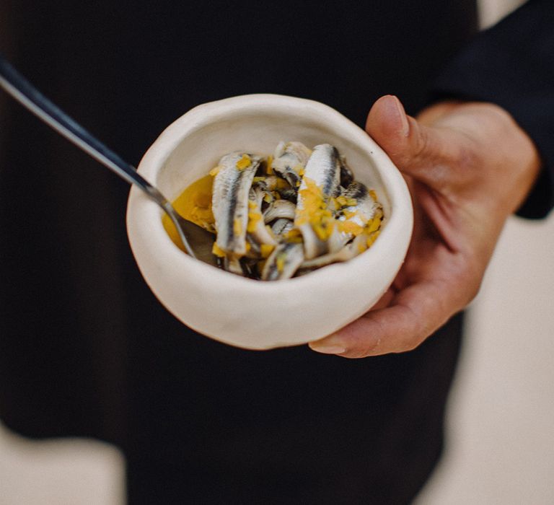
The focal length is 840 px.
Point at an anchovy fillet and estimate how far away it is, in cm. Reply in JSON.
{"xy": [233, 200], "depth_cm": 36.3}
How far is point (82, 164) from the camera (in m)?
0.502
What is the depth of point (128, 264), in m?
0.506
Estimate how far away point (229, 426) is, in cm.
53.2
